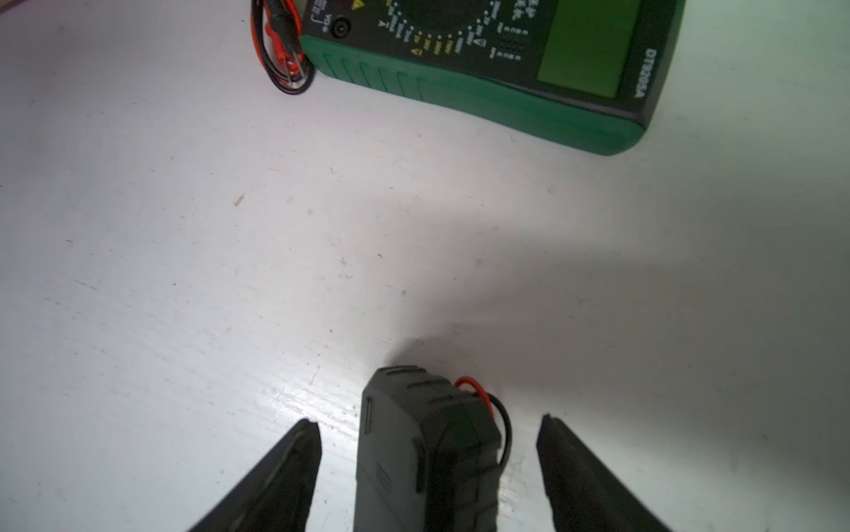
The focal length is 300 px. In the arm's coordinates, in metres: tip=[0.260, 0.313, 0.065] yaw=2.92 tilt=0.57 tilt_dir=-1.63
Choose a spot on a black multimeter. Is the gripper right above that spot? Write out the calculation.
Black multimeter: at (427, 451)
Where the gripper would land: (428, 433)
Gap right in the image ≈ 0.000 m
Gap up in the image ≈ -0.003 m
Image right, in the arm's axes = (cos(yaw), sin(yaw)) = (cos(2.92), sin(2.92)) = (-0.976, 0.220)
Image up, in the arm's axes = (-sin(yaw), cos(yaw)) = (-0.220, -0.976)
Move = gap right * image right + gap up * image up = 0.000 * (-0.976, 0.220) + (-0.003) * (-0.220, -0.976) = (0.001, 0.003) m
Goal = tip + move = (0.260, 0.313) + (0.001, 0.003) = (0.261, 0.316) m
Length of the move = sqrt(0.001^2 + 0.003^2) = 0.003 m
Lined up (within 0.02 m)? 0.003 < 0.02, so yes
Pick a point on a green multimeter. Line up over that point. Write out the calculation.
Green multimeter: at (482, 69)
Where the gripper would land: (428, 433)
Gap right in the image ≈ 0.020 m
Gap up in the image ≈ 0.134 m
Image right, in the arm's axes = (cos(yaw), sin(yaw)) = (cos(2.92), sin(2.92)) = (-0.976, 0.220)
Image up, in the arm's axes = (-sin(yaw), cos(yaw)) = (-0.220, -0.976)
Move = gap right * image right + gap up * image up = 0.020 * (-0.976, 0.220) + 0.134 * (-0.220, -0.976) = (-0.049, -0.126) m
Goal = tip + move = (0.260, 0.313) + (-0.049, -0.126) = (0.211, 0.187) m
Length of the move = sqrt((-0.049)^2 + (-0.126)^2) = 0.135 m
Lined up before the move (within 0.02 m)? 0.135 >= 0.02, so no
